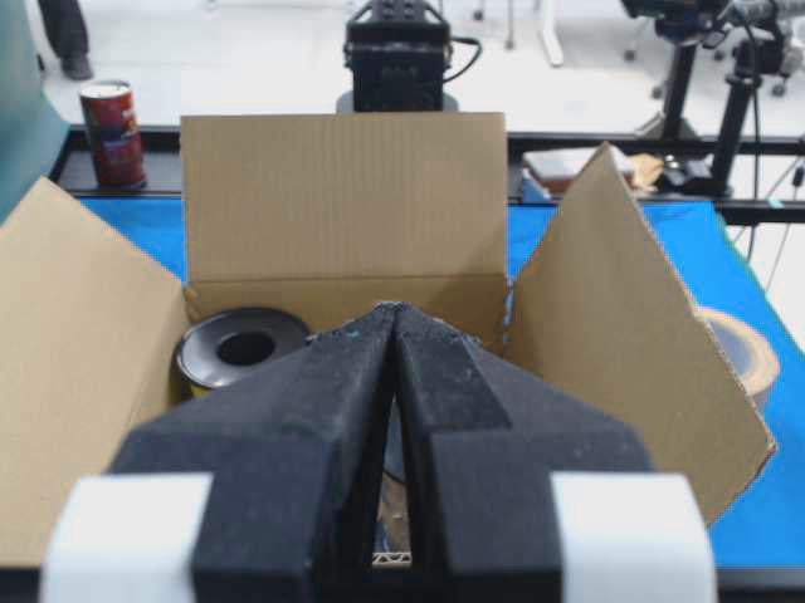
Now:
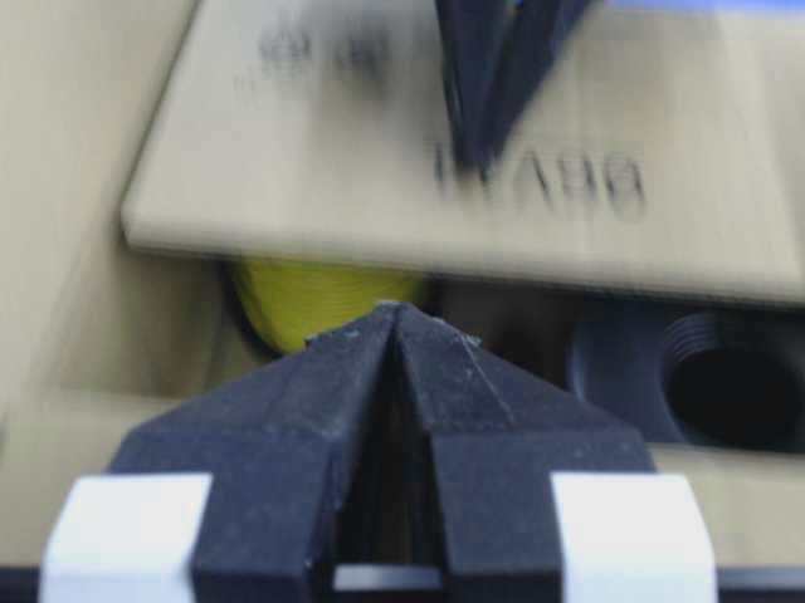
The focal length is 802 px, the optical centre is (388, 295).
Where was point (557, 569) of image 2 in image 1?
on the gripper
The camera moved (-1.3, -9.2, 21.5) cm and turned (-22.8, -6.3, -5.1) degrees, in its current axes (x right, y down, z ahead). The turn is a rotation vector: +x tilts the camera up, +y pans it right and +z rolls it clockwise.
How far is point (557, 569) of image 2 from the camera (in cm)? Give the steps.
Same point in image 1: it moves with the camera, so can't triangulate
Depth ≈ 6.2 cm
